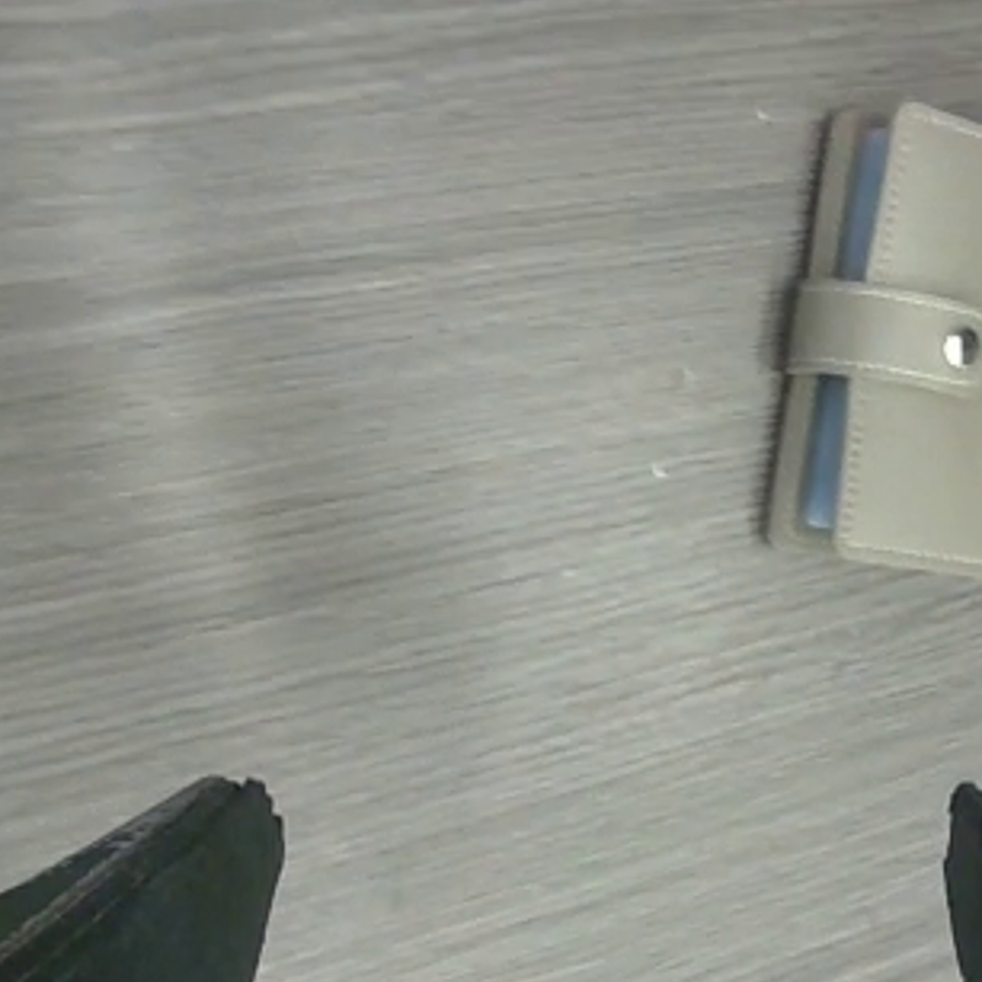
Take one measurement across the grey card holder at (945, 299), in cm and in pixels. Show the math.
Physical size ~ 10.3 cm
Edge pixels: (901, 564), (974, 126)
Size in pixels = sqrt((974 - 901)**2 + (564 - 126)**2) = 444 px
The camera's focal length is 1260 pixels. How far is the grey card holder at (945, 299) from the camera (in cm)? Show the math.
Depth = focal length * physical size / size in pixels = 1260 * 10.3 / 444 = 29.2 cm
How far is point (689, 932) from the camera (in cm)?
31.9
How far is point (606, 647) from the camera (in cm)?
29.6
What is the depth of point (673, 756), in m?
0.308
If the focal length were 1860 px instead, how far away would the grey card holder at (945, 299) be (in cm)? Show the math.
Depth = focal length * physical size / size in pixels = 1860 * 10.3 / 444 = 43.1 cm
